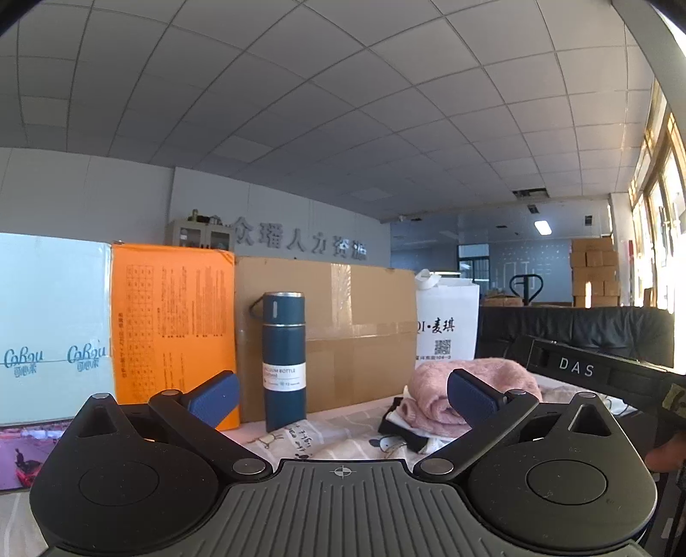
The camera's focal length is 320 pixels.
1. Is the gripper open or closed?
The gripper is open.
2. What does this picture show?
A black gripper with blue finger pads faces a cloth-covered surface holding several boxes, a bottle and some soft fabric, inside a large room with a tiled ceiling.
3. Tell me the distance from the camera to the white label seen at (285,378). Reply in plain English.
It's 43.8 centimetres away.
4. Relative to the surface at (298,336), how far back does the surface at (96,179) sit? Reply in plain English.
The surface at (96,179) sits 228.2 centimetres further back.
5. Which of the two, the flat orange printed carton seen at (171,325) or the large taped brown cardboard box seen at (343,330), is further from the camera? Reply in plain English.
The large taped brown cardboard box is the farther one.
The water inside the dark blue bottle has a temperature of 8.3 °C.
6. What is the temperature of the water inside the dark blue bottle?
The water is at 8.3 °C.
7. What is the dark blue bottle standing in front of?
It is standing in front of a brown cardboard box.
